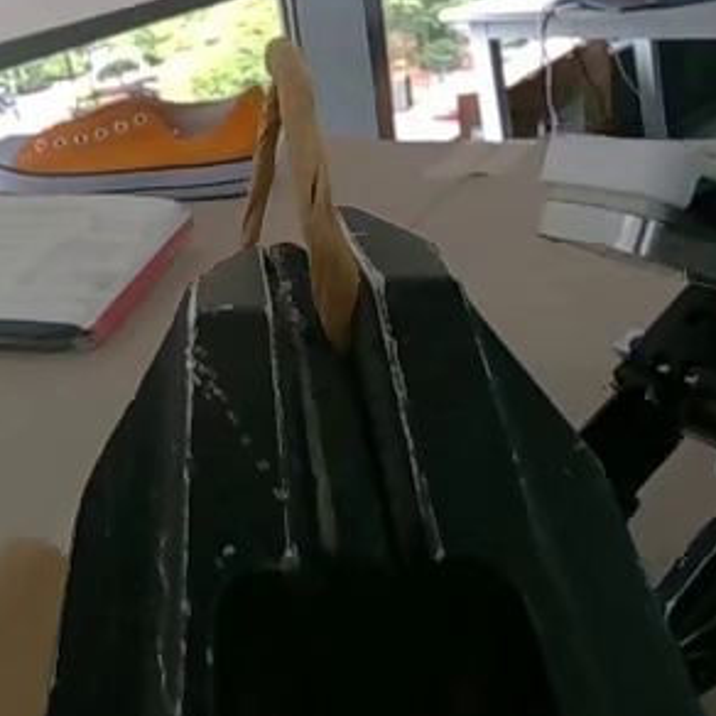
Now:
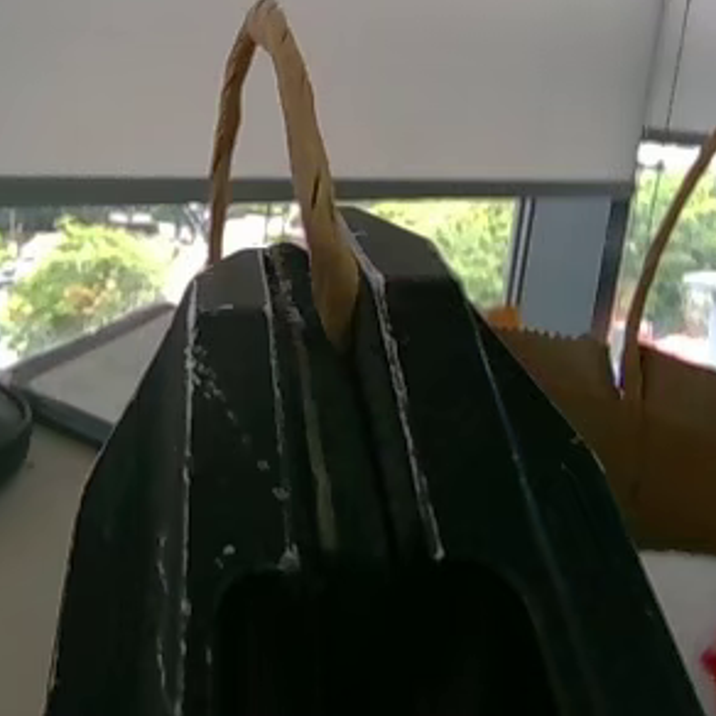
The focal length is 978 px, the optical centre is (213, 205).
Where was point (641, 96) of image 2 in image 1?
out of view
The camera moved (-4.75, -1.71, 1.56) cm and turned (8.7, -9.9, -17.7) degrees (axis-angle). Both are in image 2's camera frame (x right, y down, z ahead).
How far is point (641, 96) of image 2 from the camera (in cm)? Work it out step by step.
In image 1: out of view, so can't triangulate
Depth by eye ≈ 129.4 cm
